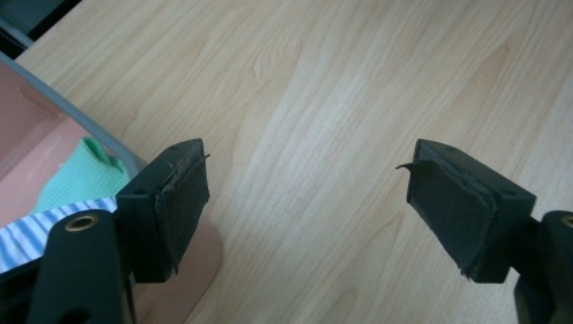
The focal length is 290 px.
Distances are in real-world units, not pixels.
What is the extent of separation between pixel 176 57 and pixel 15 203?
0.619 feet

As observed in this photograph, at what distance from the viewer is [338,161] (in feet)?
0.64

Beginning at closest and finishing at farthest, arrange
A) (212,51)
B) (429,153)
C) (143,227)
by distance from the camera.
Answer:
1. (143,227)
2. (429,153)
3. (212,51)

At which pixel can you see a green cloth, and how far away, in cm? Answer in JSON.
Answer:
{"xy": [87, 173], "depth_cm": 20.6}

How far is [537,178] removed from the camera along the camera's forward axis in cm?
16.1

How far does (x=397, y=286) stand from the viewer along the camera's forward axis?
0.514ft

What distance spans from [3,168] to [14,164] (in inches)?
0.41

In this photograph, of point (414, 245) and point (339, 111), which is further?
point (339, 111)

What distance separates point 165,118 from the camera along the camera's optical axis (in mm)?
253

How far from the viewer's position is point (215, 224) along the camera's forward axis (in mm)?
198

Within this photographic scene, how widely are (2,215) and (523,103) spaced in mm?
402

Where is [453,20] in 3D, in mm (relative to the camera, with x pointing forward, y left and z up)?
(221, -127, 108)

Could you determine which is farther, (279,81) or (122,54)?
(122,54)

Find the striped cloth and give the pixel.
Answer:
(26, 234)

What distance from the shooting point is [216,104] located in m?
0.24

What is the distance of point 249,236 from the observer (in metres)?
0.19

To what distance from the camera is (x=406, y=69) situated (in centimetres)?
21.2

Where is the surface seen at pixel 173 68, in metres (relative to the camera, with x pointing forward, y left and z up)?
(0.280, 0.108, 0.090)

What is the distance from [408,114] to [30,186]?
1.030 feet
